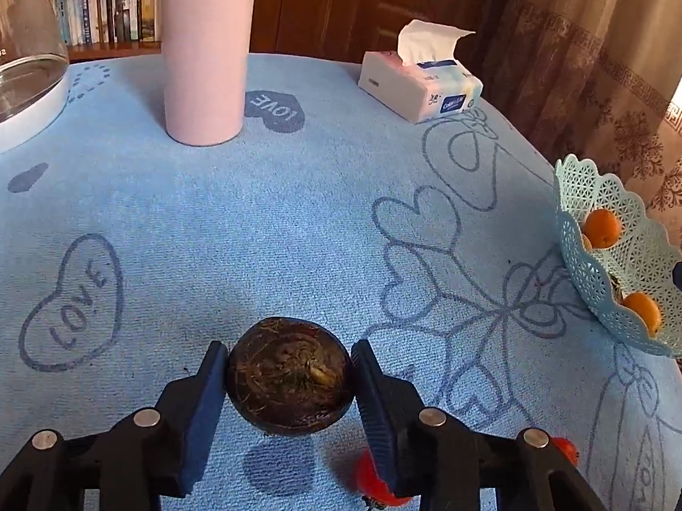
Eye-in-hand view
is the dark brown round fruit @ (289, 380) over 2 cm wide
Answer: yes
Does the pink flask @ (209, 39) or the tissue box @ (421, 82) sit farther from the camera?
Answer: the tissue box
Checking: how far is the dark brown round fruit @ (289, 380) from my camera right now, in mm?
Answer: approximately 103 mm
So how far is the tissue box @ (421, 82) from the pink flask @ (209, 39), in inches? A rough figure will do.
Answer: approximately 8 in
